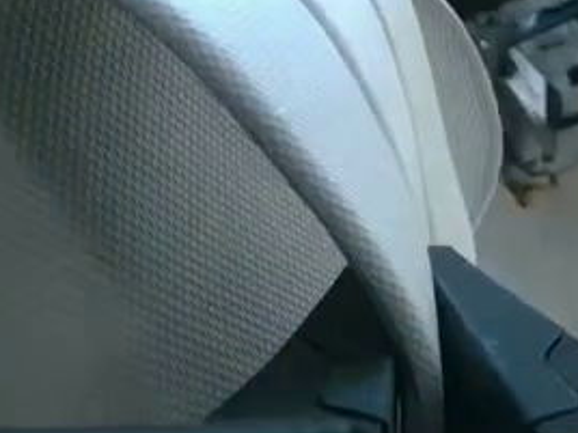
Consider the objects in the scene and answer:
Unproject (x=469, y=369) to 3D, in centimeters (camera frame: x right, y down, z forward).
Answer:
(2.0, 1.7, 7.7)

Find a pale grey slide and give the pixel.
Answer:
[80, 158]

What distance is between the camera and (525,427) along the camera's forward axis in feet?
0.204

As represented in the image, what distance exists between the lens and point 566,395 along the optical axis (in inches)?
2.46

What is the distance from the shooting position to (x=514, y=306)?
82 mm

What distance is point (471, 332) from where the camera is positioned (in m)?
0.077

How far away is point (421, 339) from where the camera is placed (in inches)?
3.06

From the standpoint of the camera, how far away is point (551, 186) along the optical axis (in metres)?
3.424

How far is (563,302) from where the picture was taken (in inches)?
124.46

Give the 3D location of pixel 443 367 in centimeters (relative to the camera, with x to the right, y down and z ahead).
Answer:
(1.9, 1.9, 8.8)

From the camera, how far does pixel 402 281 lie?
0.081 meters
